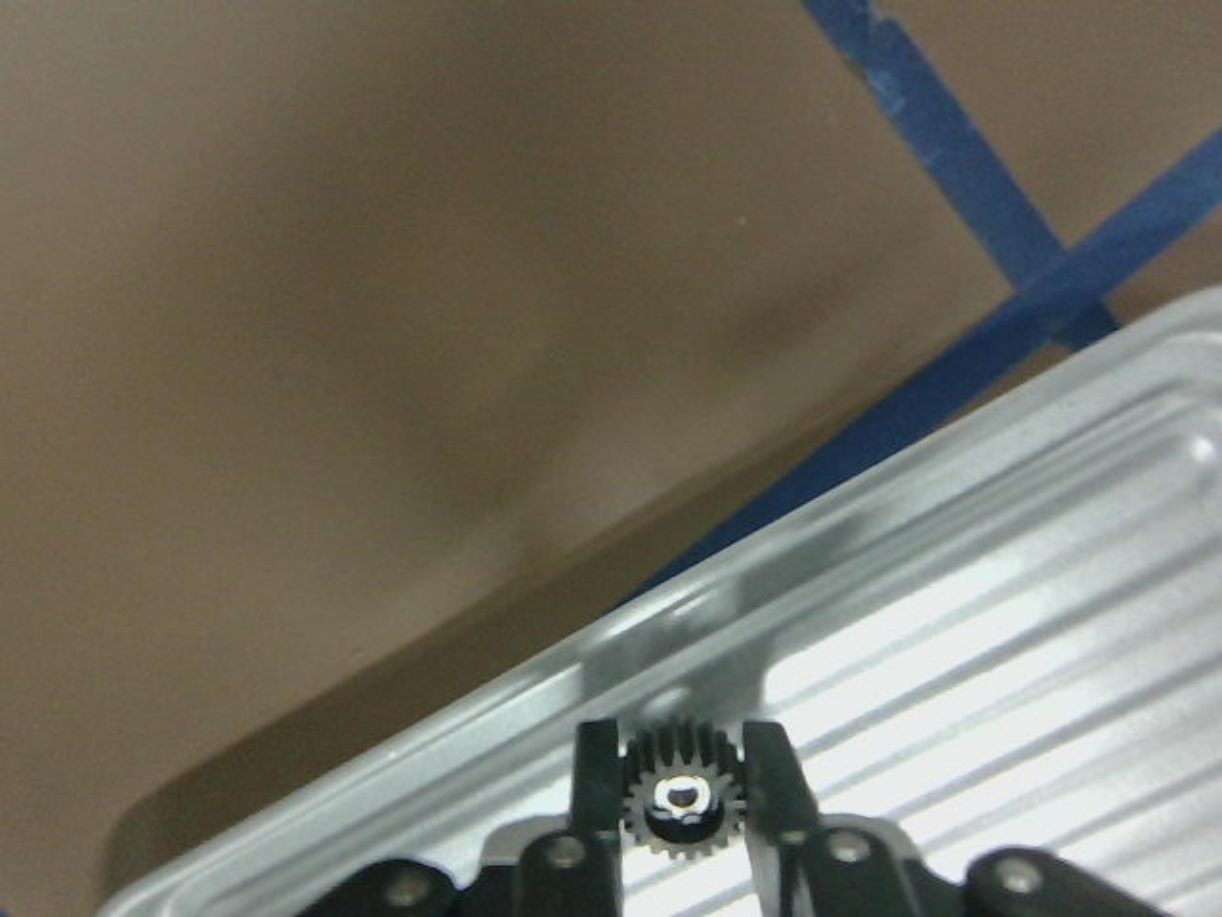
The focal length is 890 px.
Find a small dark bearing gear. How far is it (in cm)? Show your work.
Position in the image: (684, 803)
Opposite edges: (683, 721), (683, 856)
Size in pixels = 856 − 721 = 135 px
Actual size ≈ 2.2 cm
Depth = focal length × actual size / size in pixels = 890 × 2.2 / 135 = 14.5 cm
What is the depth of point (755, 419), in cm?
15.4
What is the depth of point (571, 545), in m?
0.161
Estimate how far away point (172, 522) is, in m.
0.165
